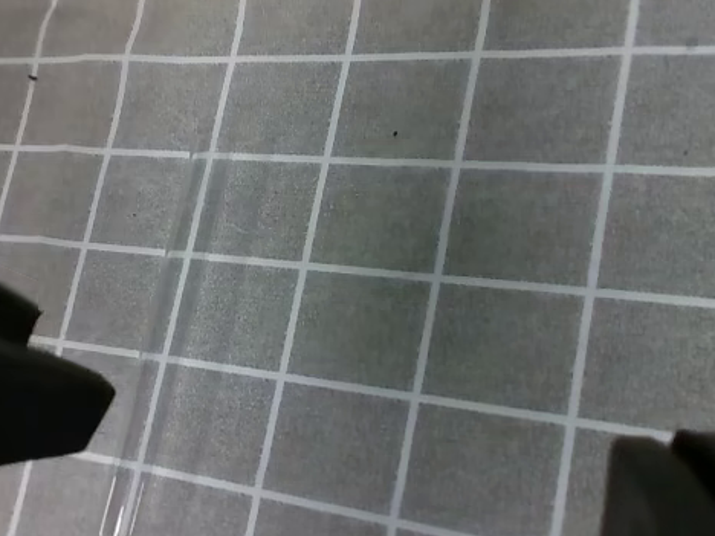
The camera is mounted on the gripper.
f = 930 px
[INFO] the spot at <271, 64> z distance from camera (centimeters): 34.4
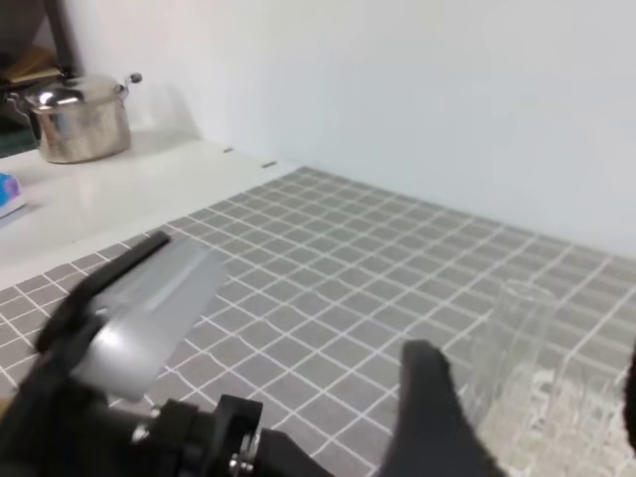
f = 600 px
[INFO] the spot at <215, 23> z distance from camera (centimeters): 112.2
